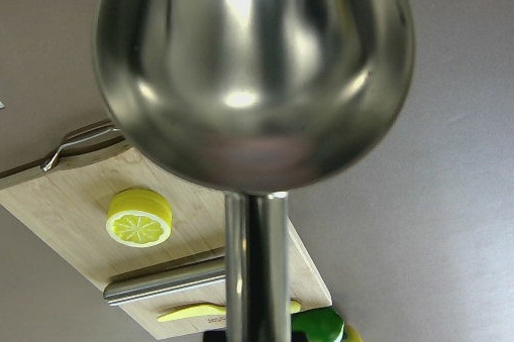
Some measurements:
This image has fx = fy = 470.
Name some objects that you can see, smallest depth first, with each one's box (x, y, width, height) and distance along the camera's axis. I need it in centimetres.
yellow toy lemon: [106, 189, 66, 59]; 42.0 cm
yellow plastic knife: [158, 300, 143, 22]; 55.4 cm

